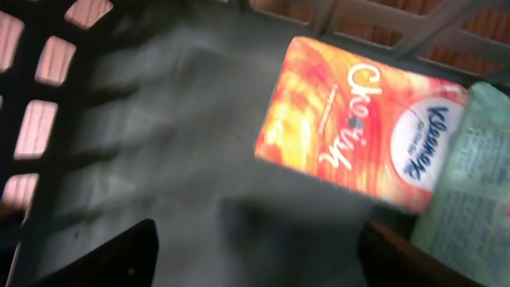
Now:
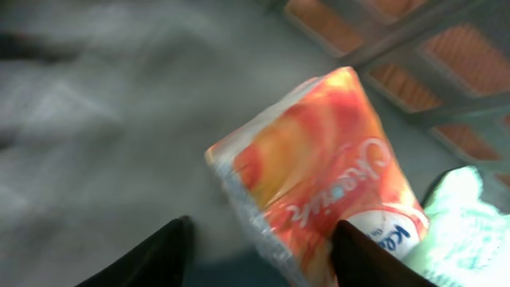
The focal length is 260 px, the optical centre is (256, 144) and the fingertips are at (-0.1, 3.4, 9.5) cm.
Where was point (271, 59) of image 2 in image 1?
[260, 46]
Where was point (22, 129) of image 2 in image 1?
[121, 142]
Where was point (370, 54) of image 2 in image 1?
[325, 14]
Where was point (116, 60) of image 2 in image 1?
[162, 84]
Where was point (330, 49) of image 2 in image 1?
[296, 22]
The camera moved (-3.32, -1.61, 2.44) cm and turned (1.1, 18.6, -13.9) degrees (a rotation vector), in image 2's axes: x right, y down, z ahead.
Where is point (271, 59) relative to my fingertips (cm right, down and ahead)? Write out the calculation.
In image 1: (260, 46)
Lens distortion: small
Corrected for the turn = (260, 46) rotated by (-1.1, -18.6, 13.9) degrees = (198, 42)
Parallax in x = 198 - 271 = -73 px
Pixels from centre = 198 - 256 = -58 px
Depth = (focal length · move right - pixels from centre · move ahead) / parallax = (260 · (-3.32) - (-58) · 2.44) / (-73) = (-863.2 - (-141.52)) / (-73) = -721.68 / (-73) = 9.9 cm
Right of the camera = (x - centre x) · depth / focal length = (271 - 256) · 9.9 / 260 = 0.6 cm
Down from the camera = (y - centre y) · depth / focal length = (59 - 144) · 9.9 / 260 = -3.2 cm
Offset = (right, down, depth) - fingertips = (0.6, -3.2, 9.9) - (-0.1, 3.4, 9.5) = (0.7, -6.6, 0.4) cm
If I closed now, would that point be between the fingertips? no
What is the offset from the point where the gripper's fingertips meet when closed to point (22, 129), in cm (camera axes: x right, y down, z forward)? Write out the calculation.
In image 1: (121, 142)
Lens distortion: small
Corrected for the turn = (121, 142) rotated by (-1.1, -18.6, 13.9) degrees = (-7, 94)
Parallax in y = 94 - 129 = -35 px
Pixels from centre = 94 - 144 = -50 px
Depth = (focal length · move down - pixels from centre · move ahead) / parallax = (260 · (-1.61) - (-50) · 2.44) / (-35) = (-418.6 - (-122)) / (-35) = -296.6 / (-35) = 8.5 cm
Right of the camera ≈ -7.8 cm
Down from the camera ≈ -0.5 cm
Offset = (right, down, depth) - fingertips = (-7.8, -0.5, 8.5) - (-0.1, 3.4, 9.5) = (-7.7, -3.9, -1.0) cm
If I closed now, would that point be between the fingertips? no
